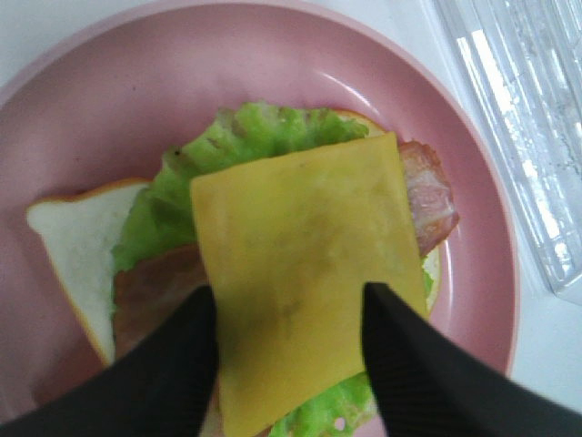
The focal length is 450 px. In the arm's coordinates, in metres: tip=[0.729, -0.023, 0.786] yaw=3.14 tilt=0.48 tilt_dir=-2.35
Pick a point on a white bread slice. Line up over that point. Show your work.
White bread slice: at (73, 228)
Where the gripper would land: (281, 311)
Gap right in the image: about -0.055 m
Gap up in the image: about 0.022 m
Image right, in the arm's axes = (cos(yaw), sin(yaw)) = (cos(3.14), sin(3.14)) = (-1.000, 0.002)
Image up, in the arm's axes = (-sin(yaw), cos(yaw)) = (-0.002, -1.000)
Move = gap right * image right + gap up * image up = -0.055 * (-1.000, 0.002) + 0.022 * (-0.002, -1.000) = (0.055, -0.022) m
Target = tip + move = (0.729, -0.023) + (0.055, -0.022) = (0.784, -0.045) m
Distance to move = sqrt(0.055^2 + (-0.022)^2) = 0.059 m
Lined up before moving (within 0.02 m)? 0.059 >= 0.02, so no
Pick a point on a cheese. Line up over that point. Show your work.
Cheese: at (300, 272)
Where the gripper would land: (281, 311)
Gap right in the image: about 0.006 m
Gap up in the image: about 0.010 m
Image right, in the arm's axes = (cos(yaw), sin(yaw)) = (cos(3.14), sin(3.14)) = (-1.000, 0.002)
Image up, in the arm's axes = (-sin(yaw), cos(yaw)) = (-0.002, -1.000)
Move = gap right * image right + gap up * image up = 0.006 * (-1.000, 0.002) + 0.010 * (-0.002, -1.000) = (-0.006, -0.010) m
Target = tip + move = (0.729, -0.023) + (-0.006, -0.010) = (0.723, -0.033) m
Distance to move = sqrt((-0.006)^2 + (-0.010)^2) = 0.012 m
Lined up before moving (within 0.02 m)? 0.012 < 0.02, so yes
